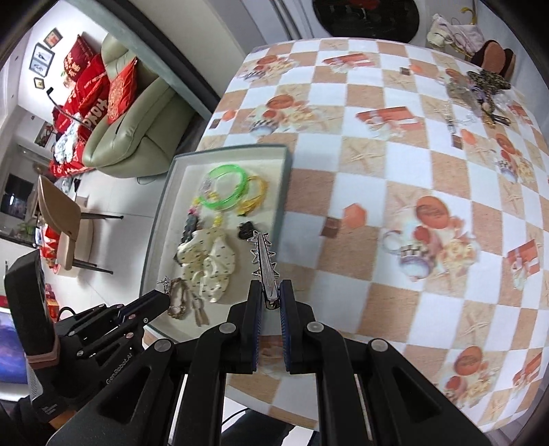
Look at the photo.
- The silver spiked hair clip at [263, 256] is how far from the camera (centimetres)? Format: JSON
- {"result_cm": 13.4}
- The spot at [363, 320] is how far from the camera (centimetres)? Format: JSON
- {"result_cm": 20.9}
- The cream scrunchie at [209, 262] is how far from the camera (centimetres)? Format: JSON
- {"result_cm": 25.4}
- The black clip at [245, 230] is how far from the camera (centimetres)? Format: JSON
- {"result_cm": 26.7}
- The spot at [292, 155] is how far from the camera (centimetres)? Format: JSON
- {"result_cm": 29.1}
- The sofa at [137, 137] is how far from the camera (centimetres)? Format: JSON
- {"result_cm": 74.1}
